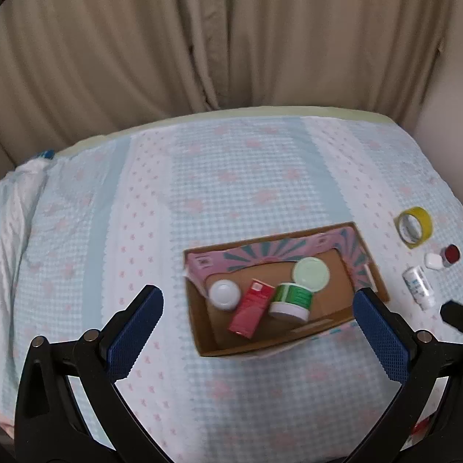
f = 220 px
(1) In a frame centered on the pale green lid with image x pointing right, is the x coordinate of the white jar positive or negative?
Solution: Negative
(2) With x increasing rightward, is the step dx from the pale green lid to the image centre positive?
Solution: No
